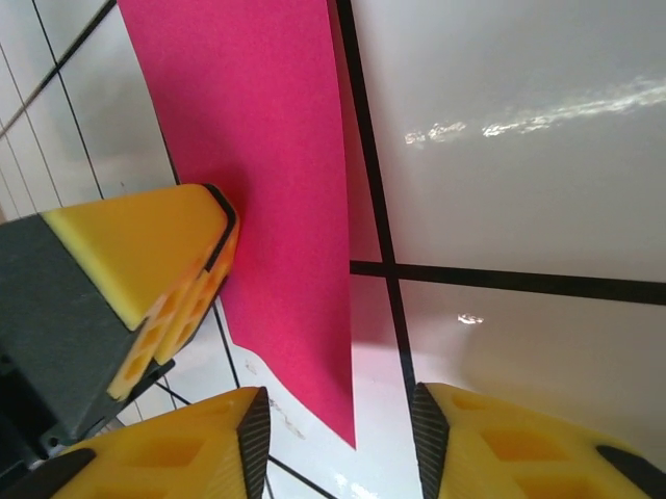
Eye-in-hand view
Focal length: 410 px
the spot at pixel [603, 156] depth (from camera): 6.3 centimetres
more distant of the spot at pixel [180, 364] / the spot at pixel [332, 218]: The spot at pixel [180, 364]
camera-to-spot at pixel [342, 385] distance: 12.3 centimetres
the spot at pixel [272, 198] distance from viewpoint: 12.0 centimetres
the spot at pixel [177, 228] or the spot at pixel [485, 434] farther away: The spot at pixel [177, 228]
